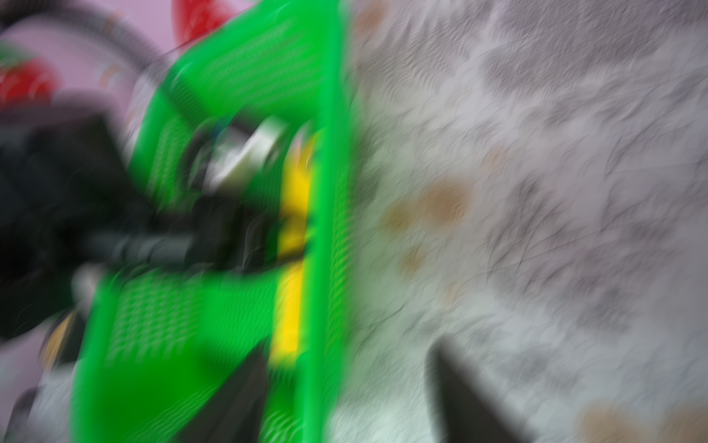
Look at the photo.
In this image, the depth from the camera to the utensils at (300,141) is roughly 25.3 centimetres.
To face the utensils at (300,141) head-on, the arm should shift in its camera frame up.
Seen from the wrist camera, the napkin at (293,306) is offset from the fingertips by 4.8 centimetres to the left.
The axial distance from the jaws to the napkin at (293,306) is 10.3 centimetres.
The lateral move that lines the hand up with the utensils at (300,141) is 4.7 centimetres to the left.
